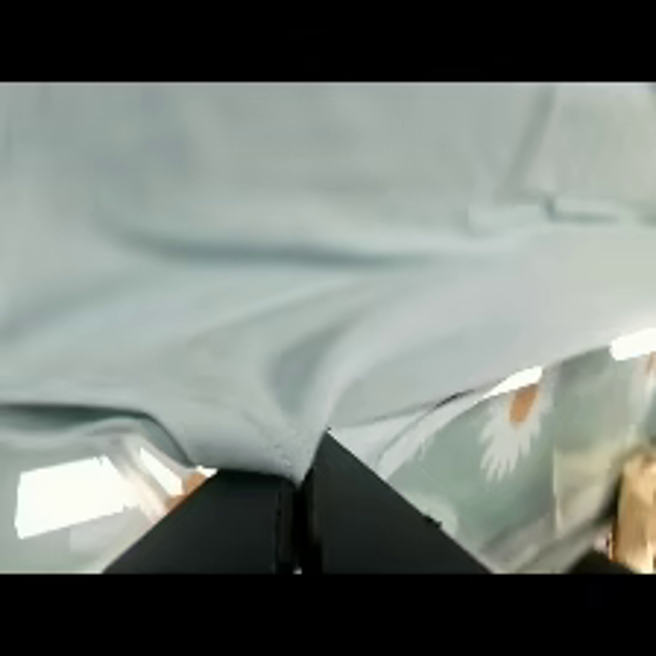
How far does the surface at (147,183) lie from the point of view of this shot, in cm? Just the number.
22.9
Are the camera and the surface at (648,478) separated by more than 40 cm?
yep
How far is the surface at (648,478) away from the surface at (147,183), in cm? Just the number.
71.7
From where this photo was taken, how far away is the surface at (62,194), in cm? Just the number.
21.0
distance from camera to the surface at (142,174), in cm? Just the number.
22.6
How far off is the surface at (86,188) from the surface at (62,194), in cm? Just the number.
0.8
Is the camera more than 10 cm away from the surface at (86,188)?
yep
